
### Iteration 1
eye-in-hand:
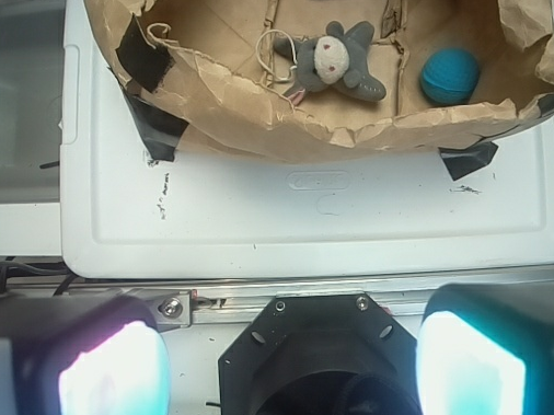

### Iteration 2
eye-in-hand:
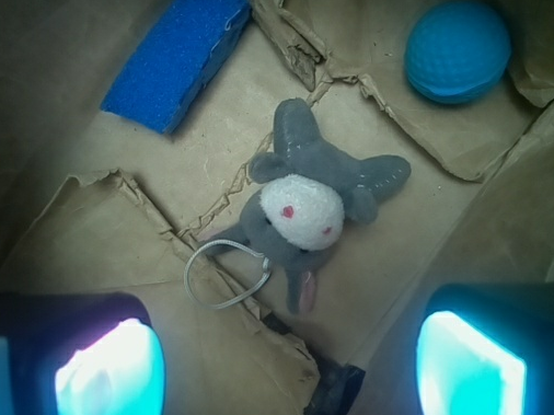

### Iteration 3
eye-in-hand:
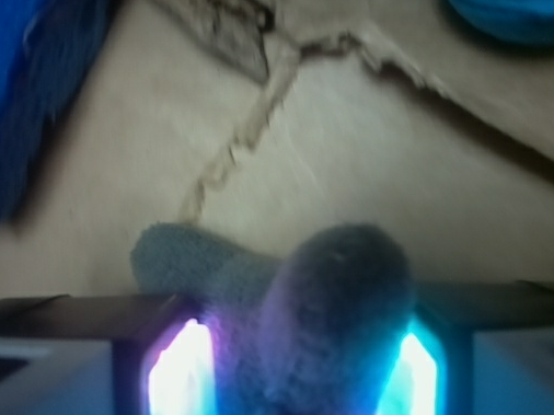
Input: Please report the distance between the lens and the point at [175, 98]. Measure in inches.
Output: About 3.3in
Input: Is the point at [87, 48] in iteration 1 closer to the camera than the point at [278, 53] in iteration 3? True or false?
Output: False
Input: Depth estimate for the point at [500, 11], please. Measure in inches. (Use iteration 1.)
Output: About 7.0in
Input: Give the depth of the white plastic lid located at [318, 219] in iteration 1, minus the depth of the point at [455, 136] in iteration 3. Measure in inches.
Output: 8.0in
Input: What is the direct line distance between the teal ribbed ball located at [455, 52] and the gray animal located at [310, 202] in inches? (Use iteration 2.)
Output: About 3.0in
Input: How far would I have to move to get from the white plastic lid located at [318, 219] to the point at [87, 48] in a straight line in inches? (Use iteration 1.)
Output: About 9.3in
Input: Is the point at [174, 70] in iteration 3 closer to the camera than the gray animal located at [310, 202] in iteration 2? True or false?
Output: True
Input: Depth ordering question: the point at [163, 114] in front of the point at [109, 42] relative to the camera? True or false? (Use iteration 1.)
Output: False
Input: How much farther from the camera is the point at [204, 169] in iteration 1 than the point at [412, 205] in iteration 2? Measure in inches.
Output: 4.7in
